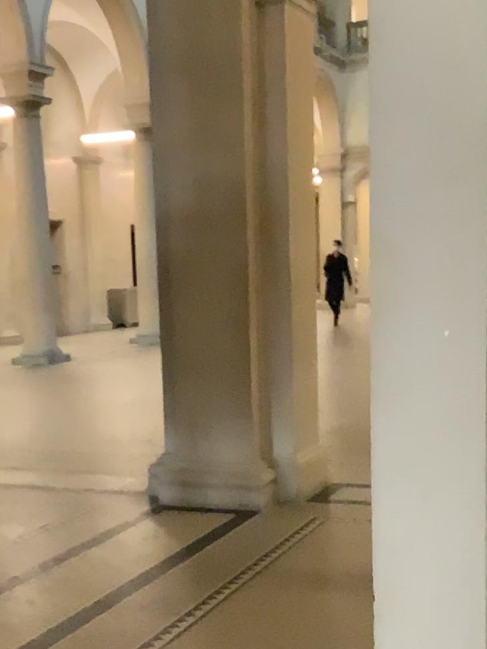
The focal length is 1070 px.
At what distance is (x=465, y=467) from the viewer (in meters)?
1.56

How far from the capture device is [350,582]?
15.7 ft

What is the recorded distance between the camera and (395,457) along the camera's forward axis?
1578mm

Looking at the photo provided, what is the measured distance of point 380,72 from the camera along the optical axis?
62.8 inches

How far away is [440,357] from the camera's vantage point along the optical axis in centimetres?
155

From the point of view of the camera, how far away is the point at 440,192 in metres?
1.53
